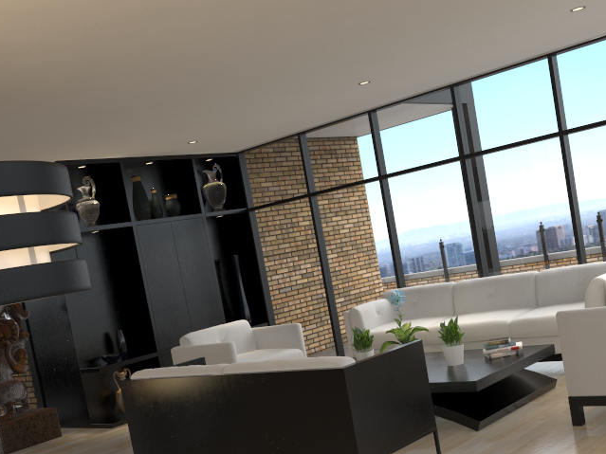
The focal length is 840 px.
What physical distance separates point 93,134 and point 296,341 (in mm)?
2668

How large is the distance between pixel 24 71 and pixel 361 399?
2723 mm

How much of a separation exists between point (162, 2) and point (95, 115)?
2489 millimetres

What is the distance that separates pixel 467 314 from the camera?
8.08 m

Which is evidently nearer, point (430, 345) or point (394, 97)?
point (430, 345)

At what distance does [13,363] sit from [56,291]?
7.16 m

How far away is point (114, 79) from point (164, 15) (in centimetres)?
122

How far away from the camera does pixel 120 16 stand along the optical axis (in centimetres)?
434

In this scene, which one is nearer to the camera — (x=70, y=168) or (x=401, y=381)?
(x=401, y=381)

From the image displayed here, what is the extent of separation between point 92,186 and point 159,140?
1012 millimetres

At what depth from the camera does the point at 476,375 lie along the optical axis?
5775 mm

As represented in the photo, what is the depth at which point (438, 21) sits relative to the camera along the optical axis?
5794 millimetres

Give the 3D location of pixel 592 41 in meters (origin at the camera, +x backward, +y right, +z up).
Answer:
(-7.56, 2.46, 1.56)

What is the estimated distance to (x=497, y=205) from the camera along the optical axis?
828 cm

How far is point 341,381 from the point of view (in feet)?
14.9

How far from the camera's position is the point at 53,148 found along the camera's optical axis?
7622 millimetres

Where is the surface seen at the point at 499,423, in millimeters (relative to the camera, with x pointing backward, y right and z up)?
(-5746, 1361, -1357)

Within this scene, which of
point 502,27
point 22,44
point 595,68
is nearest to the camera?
point 22,44

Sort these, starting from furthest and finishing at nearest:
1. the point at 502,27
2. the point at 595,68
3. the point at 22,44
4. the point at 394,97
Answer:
the point at 394,97, the point at 595,68, the point at 502,27, the point at 22,44

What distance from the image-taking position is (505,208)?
27.0 ft

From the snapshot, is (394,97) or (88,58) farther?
(394,97)

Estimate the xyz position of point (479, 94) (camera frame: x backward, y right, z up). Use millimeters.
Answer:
(-8312, 1674, 1244)

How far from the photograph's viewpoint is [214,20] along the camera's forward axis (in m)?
4.74
